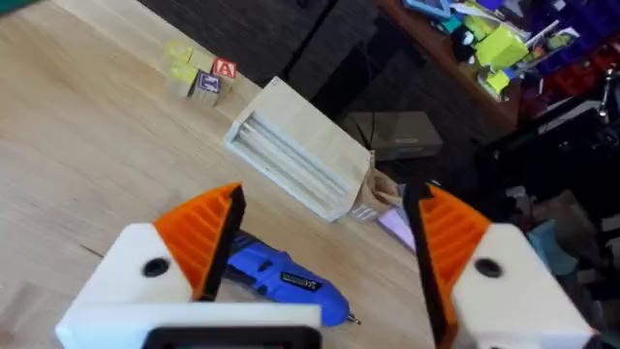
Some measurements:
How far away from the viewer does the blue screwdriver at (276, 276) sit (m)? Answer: Looks like 0.373 meters.
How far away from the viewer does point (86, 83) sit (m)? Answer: Looks like 0.418 meters.
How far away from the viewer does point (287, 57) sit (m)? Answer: Looks like 2.116 meters.
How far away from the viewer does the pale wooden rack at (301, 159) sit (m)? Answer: Looks like 0.475 meters.
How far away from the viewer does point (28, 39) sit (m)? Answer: Looks like 0.409 meters.
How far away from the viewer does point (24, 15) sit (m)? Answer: Looks like 0.421 meters.
